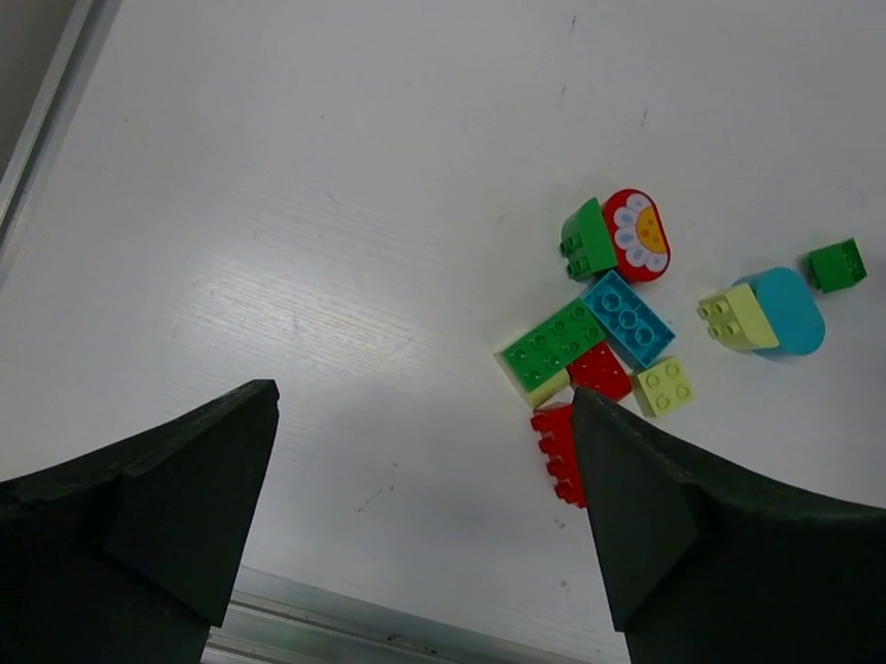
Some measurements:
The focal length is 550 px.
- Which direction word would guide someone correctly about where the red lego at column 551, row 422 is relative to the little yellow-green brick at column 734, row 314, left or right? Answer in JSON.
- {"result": "left"}
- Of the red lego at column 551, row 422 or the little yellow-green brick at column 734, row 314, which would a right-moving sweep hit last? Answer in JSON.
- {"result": "the little yellow-green brick"}
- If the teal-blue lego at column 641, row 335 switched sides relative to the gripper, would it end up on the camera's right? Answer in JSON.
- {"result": "no"}
